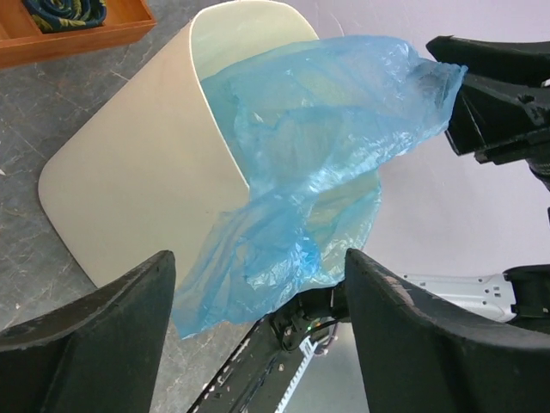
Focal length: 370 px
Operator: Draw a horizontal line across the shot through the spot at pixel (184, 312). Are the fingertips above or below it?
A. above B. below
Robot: A
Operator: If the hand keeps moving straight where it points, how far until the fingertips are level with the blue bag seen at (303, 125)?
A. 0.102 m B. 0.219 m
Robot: A
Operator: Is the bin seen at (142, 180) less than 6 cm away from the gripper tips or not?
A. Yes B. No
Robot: B
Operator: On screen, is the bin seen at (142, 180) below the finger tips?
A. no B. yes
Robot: A
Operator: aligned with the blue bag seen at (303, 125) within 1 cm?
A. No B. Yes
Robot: A
